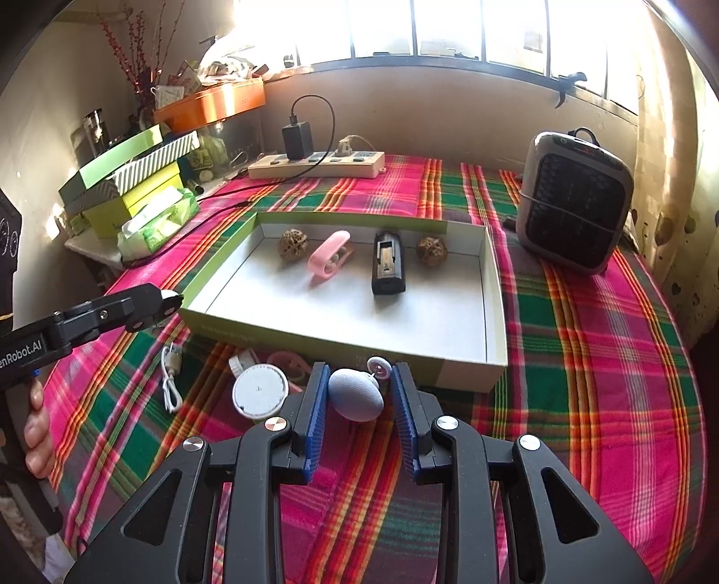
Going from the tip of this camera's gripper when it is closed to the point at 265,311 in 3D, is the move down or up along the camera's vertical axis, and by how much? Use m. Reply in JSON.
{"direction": "up", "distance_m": 0.028}

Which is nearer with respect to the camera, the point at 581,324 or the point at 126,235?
the point at 581,324

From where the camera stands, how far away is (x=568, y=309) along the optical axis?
0.648ft

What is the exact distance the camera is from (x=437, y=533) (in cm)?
10.5

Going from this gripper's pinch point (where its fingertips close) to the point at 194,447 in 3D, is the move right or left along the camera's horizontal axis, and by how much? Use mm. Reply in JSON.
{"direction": "left", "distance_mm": 49}

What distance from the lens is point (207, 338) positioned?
20.9 cm

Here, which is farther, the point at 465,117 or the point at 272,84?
the point at 272,84

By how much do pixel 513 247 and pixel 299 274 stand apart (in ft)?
0.742

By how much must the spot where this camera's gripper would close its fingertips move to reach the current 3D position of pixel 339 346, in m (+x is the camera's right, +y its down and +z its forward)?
(-0.012, -0.011, 0.027)

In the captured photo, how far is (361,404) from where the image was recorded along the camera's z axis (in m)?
0.103

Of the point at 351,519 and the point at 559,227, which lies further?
the point at 559,227

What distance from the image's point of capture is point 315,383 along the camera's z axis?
0.101 m

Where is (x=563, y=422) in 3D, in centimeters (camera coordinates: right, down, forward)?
(13.8, 8.1, 13.4)

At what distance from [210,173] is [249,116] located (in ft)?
0.556

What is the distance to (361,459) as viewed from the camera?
0.140m

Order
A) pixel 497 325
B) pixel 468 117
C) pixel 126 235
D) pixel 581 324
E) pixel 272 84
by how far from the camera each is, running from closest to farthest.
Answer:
pixel 497 325 < pixel 581 324 < pixel 126 235 < pixel 468 117 < pixel 272 84

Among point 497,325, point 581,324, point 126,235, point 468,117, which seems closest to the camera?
point 497,325

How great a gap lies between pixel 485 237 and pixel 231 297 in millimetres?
239

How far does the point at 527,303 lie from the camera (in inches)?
8.20

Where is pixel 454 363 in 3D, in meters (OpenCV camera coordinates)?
(0.053, 0.033, 0.141)

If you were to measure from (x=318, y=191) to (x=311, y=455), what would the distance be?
378mm

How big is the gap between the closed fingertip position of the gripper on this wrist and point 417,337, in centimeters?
7.9

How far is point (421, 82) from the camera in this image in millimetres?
422

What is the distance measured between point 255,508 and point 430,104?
0.629m

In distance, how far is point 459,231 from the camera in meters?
0.238

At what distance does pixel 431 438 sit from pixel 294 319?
16.3 cm

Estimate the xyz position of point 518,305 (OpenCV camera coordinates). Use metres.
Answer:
(0.136, 0.004, 0.207)
